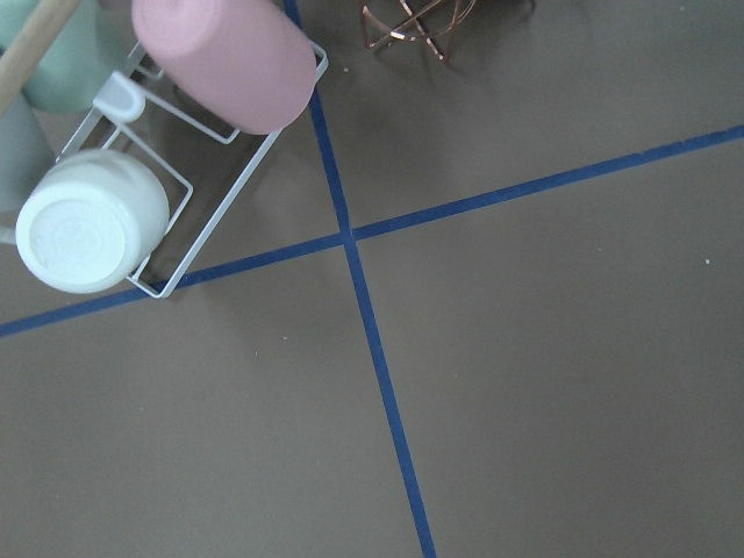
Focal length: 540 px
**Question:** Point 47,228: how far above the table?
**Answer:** about 16.4 cm

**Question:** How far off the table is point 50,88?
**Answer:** about 10.1 cm

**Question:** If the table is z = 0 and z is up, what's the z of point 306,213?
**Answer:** about 0.0 cm

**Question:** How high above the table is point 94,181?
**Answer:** about 15.4 cm

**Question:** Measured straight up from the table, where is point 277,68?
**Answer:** about 10.7 cm

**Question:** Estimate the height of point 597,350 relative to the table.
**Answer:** about 0.0 cm

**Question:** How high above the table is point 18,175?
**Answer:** about 10.5 cm

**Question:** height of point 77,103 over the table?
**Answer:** about 8.6 cm

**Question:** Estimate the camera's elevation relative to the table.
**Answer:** about 42.4 cm

